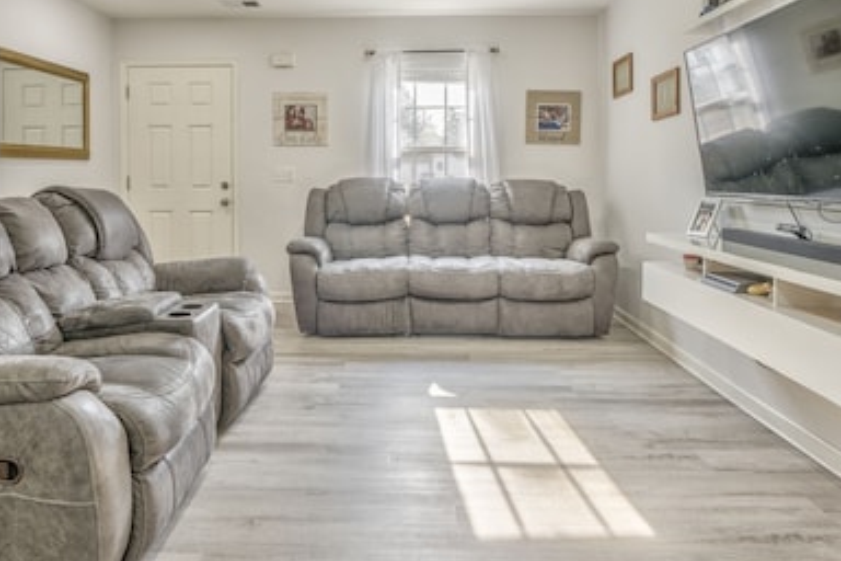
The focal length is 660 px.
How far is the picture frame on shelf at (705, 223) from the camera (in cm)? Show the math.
Edges: (705, 196), (700, 244)
True size: about 21.6 cm
Size in pixels = sqrt((705 - 700)^2 + (244 - 196)^2) = 48 px
Depth = focal length * true size / size in pixels = 660 * 21.6 / 48 = 297.0 cm
